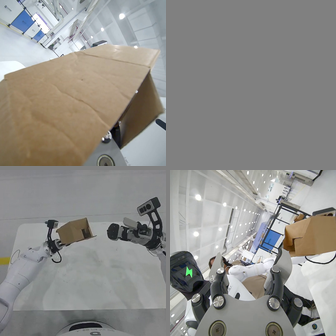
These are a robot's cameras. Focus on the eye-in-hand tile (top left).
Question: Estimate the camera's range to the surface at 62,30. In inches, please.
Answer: 216.9

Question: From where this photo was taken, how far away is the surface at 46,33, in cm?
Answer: 558.7

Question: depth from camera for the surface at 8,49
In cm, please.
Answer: 188.3

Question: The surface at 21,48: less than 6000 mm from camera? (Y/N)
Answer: Y.

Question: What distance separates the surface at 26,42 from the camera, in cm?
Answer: 363.8

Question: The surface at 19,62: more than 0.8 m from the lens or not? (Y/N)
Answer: N.

